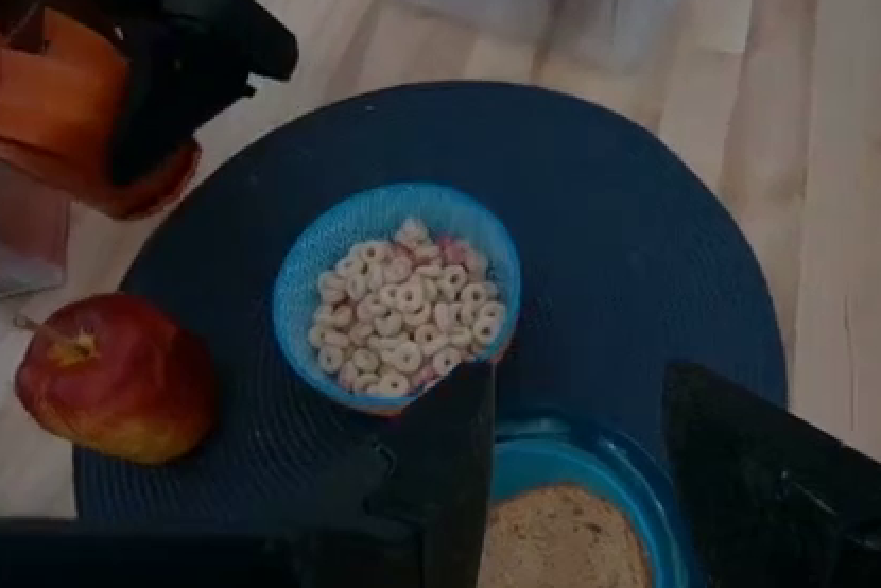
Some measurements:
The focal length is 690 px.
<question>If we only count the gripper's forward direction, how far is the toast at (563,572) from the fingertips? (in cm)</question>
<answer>14.7</answer>
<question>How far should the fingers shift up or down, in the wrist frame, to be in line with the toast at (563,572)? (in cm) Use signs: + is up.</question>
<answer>-17.4</answer>
